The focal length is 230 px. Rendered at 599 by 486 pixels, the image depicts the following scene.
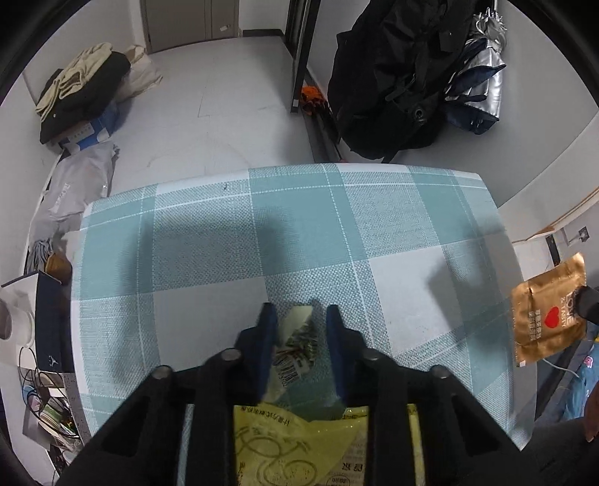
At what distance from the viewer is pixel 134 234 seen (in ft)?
0.447

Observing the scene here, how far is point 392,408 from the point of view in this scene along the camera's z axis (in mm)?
51

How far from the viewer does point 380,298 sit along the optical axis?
14.6 cm

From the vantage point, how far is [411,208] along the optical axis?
17.7 cm

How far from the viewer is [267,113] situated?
2.711ft

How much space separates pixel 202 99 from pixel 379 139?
0.937 m

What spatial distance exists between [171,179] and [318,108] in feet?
1.988

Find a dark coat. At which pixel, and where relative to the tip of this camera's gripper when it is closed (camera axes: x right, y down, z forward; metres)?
(389,75), offset (0.127, -0.288, 0.102)

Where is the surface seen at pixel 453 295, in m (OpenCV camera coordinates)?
(0.126, 0.033, 0.155)

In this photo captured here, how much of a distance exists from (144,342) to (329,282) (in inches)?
4.98

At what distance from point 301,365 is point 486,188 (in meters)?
0.296

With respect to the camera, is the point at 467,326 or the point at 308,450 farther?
the point at 467,326

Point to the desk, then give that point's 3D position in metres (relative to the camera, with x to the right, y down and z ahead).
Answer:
(209, 246), at (-0.058, -0.005, 0.142)

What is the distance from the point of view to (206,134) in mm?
745

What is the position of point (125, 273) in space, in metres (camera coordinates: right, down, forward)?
(-0.119, 0.013, 0.126)

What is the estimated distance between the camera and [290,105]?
86.2cm

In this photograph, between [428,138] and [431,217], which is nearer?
[431,217]

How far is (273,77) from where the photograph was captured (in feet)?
3.154

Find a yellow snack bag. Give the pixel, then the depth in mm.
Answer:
[299, 449], 92 mm

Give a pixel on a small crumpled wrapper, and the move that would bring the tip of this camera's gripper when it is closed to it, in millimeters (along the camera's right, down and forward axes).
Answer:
[295,343], offset (-1, 11, -18)

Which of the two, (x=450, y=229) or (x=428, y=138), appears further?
(x=428, y=138)
